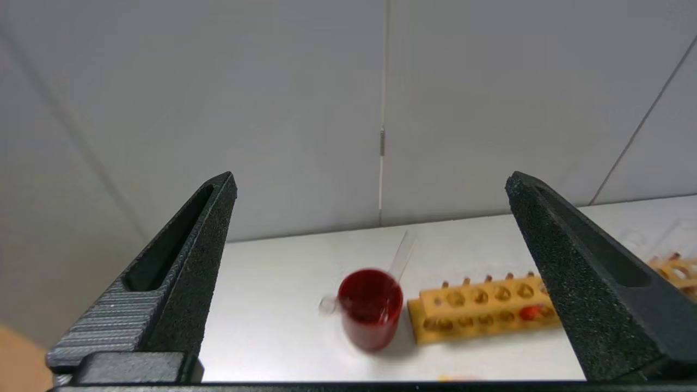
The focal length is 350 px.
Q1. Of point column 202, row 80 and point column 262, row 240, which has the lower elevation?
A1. Point column 262, row 240.

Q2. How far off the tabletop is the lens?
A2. ~19.7 inches.

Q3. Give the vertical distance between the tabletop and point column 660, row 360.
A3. ~17.0 inches.

